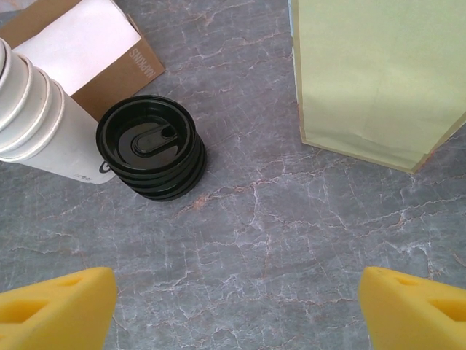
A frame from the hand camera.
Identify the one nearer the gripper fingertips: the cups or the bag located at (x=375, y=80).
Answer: The bag
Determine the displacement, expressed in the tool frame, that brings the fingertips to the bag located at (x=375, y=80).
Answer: Right: 0.084 m, up: 0.048 m, forward: 0.110 m
